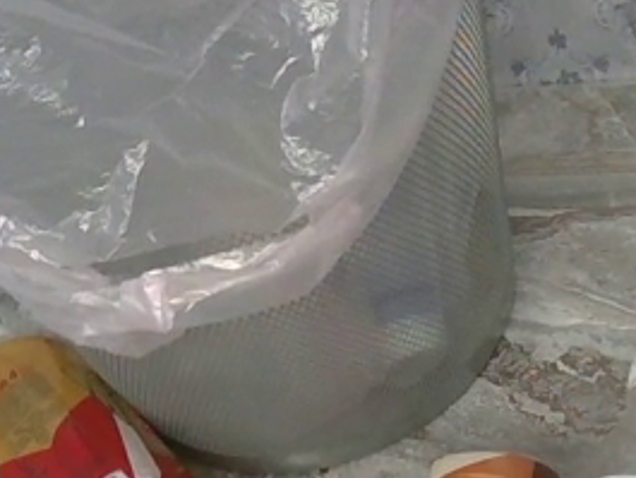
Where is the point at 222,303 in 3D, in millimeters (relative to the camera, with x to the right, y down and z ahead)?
(-28, 20, 286)

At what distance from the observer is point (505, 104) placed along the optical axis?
58.0 centimetres

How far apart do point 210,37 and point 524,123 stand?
0.352m

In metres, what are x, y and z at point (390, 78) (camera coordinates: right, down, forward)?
(0.020, -0.043, 0.258)

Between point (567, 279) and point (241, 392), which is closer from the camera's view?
point (241, 392)

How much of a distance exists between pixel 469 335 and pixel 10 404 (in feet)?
0.671

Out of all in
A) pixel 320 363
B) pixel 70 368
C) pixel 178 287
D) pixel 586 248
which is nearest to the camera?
pixel 178 287

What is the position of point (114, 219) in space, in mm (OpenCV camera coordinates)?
(-54, -4, 262)

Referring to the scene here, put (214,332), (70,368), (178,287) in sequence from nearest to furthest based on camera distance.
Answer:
(178,287), (214,332), (70,368)

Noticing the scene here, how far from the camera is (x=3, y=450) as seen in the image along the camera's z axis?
410 mm

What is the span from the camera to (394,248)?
344mm

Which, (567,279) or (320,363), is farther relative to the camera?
(567,279)

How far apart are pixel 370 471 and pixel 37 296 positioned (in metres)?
0.194

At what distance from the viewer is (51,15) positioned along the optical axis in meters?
0.229

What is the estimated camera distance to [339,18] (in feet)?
0.821

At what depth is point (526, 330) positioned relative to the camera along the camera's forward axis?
450mm

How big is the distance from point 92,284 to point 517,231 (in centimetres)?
28.0

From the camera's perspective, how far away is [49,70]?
236 millimetres

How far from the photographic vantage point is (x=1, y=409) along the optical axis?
0.426 meters

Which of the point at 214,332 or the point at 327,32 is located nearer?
the point at 327,32

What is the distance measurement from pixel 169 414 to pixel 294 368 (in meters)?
0.073

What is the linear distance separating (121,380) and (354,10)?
213mm

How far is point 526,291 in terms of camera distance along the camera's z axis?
467 mm
